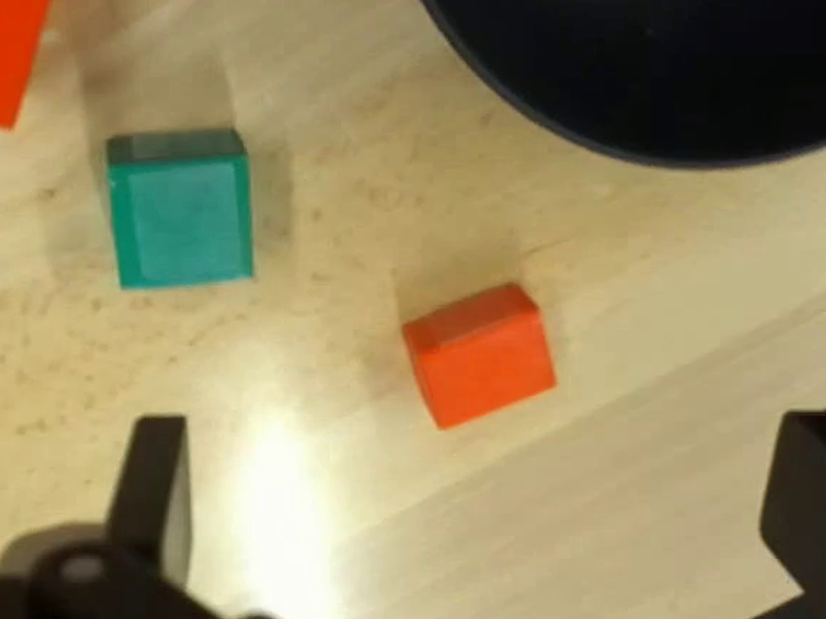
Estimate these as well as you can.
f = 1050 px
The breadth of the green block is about 0.033 m.
